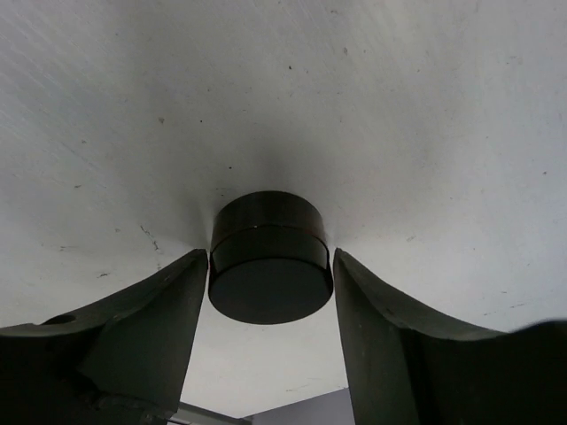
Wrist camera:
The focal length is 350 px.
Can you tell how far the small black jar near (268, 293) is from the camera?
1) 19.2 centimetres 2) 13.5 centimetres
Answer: 2)
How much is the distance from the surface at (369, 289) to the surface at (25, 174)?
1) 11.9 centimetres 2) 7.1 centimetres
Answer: 1)
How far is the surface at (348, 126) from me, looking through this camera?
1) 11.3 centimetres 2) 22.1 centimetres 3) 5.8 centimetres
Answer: 1)
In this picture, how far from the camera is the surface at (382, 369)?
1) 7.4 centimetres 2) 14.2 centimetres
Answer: 1)
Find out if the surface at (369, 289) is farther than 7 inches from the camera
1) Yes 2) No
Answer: 2)
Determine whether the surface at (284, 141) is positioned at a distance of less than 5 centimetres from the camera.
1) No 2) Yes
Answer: 1)
